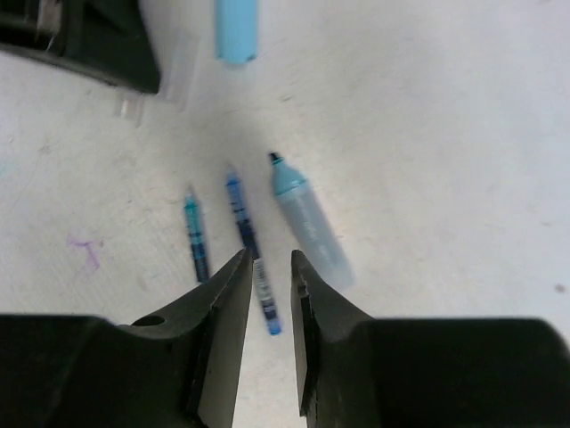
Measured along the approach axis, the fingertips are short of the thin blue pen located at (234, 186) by 7.3 cm.
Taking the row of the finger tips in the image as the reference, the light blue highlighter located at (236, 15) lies above it.
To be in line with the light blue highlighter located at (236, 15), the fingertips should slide 2.1 cm to the left.
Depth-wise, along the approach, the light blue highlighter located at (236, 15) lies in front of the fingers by 12.4 cm.
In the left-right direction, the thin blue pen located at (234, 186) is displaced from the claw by 2.6 cm to the left.
